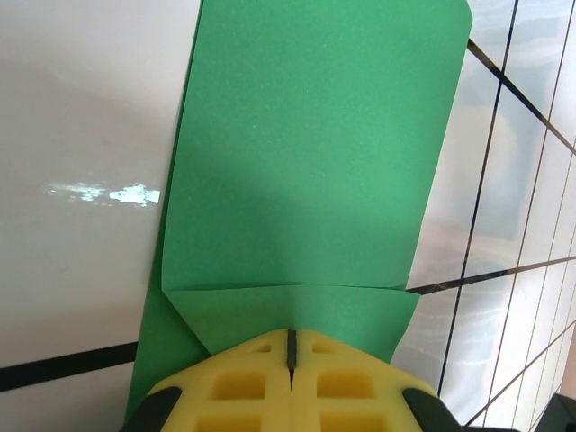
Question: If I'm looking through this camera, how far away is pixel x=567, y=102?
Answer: Approx. 260 millimetres.

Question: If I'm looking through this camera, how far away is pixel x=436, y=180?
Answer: Approx. 139 millimetres.

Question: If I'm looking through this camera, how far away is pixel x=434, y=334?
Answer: Approx. 165 millimetres.

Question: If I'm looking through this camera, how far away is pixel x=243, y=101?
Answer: Approx. 74 millimetres.

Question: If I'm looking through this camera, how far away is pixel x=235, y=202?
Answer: Approx. 77 millimetres.

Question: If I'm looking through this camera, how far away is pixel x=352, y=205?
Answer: Approx. 105 millimetres.

